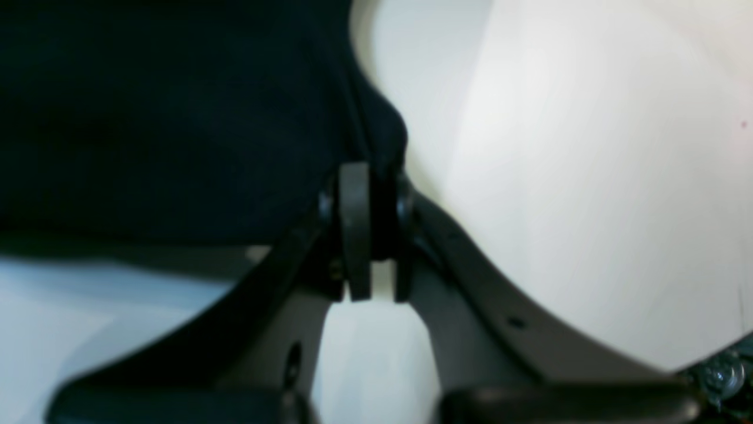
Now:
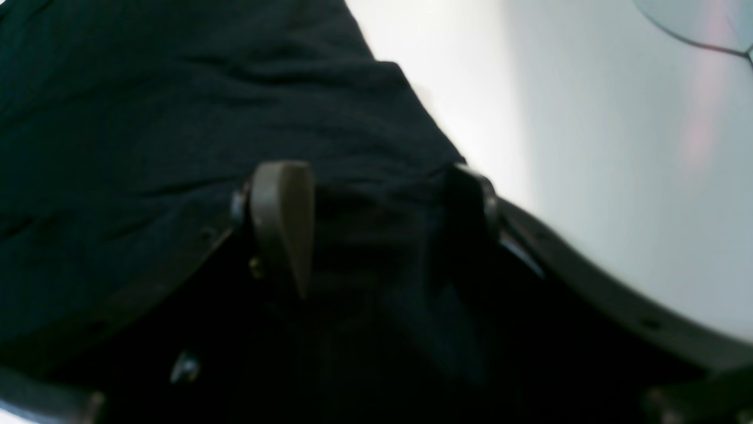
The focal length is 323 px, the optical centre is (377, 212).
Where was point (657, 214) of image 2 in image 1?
out of view
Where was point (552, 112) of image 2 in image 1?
out of view
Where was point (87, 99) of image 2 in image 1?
out of view
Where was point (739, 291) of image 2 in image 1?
out of view
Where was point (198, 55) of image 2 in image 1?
out of view
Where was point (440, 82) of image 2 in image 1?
out of view
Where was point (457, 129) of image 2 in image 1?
out of view
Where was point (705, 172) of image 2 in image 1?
out of view
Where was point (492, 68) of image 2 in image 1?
out of view
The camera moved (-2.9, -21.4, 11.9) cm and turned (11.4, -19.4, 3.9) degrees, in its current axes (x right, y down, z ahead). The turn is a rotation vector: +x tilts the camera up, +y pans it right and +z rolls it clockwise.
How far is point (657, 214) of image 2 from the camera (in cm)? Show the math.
Same point in image 1: out of view, so can't triangulate
Estimated depth: about 12.8 cm
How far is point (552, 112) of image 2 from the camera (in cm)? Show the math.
Same point in image 1: out of view, so can't triangulate
Estimated depth: about 14.1 cm
